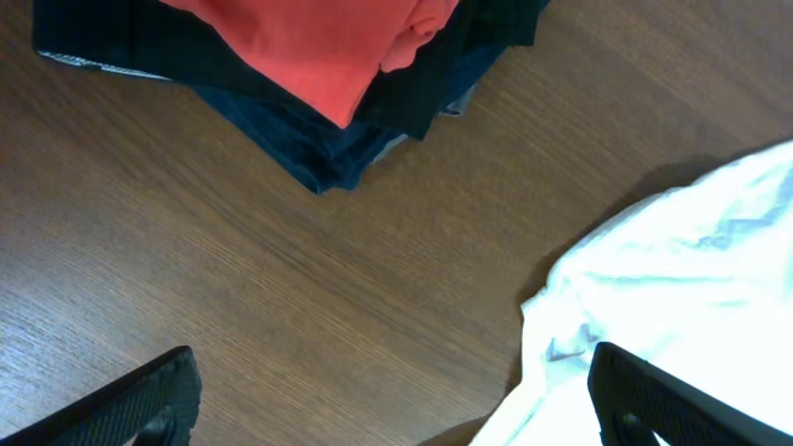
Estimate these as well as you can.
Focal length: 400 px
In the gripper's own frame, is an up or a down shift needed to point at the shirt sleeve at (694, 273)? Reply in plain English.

For pointing at the shirt sleeve at (694, 273), the required vertical shift in the gripper's own frame is down.

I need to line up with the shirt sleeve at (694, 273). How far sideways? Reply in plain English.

Relative to the jaws, the side-to-side position of the shirt sleeve at (694, 273) is 8.9 inches to the right.

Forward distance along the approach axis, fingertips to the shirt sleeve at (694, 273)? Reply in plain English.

The gripper's remaining advance to be level with the shirt sleeve at (694, 273) is 7.3 inches.

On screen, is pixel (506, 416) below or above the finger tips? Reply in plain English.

In the picture, pixel (506, 416) is below the finger tips.

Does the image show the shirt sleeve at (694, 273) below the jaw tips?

No.

